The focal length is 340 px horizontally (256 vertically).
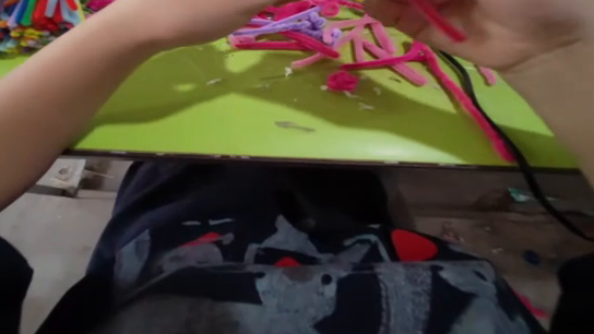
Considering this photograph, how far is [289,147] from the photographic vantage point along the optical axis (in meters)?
0.25

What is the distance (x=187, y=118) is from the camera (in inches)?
9.69

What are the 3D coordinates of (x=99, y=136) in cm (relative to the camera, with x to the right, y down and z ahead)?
(-14.5, -2.6, 23.4)

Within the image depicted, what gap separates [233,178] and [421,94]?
0.723 ft

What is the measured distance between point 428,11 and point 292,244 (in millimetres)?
248

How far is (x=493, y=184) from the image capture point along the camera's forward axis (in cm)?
116.8

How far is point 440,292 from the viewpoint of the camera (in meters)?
0.23

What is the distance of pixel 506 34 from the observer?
169 millimetres

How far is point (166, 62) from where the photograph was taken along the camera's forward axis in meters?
0.26

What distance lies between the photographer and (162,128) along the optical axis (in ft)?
0.80

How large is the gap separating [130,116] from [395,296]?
22.1 cm

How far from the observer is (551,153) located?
271mm

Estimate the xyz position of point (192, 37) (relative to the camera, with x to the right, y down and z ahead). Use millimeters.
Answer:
(-49, -80, 143)

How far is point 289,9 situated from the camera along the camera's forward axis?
28.1cm

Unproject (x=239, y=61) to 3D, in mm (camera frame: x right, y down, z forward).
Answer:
(-48, -115, 266)

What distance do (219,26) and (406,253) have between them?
0.836ft
